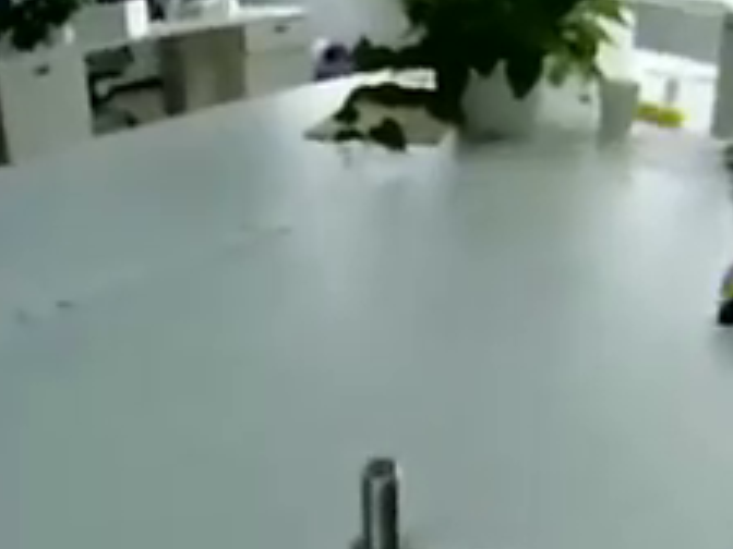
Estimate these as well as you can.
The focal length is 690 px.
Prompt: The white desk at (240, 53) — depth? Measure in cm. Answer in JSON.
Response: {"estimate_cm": 322.2}

